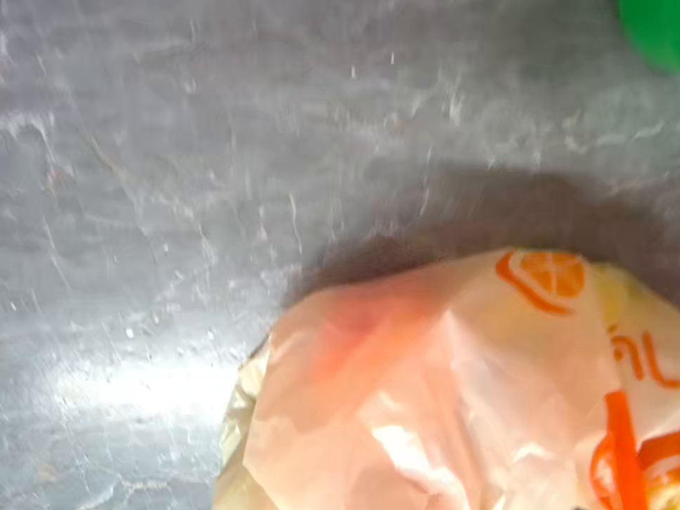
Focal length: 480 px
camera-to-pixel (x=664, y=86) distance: 0.211 m
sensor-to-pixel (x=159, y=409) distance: 0.251 m
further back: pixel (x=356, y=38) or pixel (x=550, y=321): pixel (x=356, y=38)
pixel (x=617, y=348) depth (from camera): 0.163 m
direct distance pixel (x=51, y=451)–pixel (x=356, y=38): 0.245 m
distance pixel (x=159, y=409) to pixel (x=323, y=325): 0.111 m
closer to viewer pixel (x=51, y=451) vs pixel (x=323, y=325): pixel (x=323, y=325)
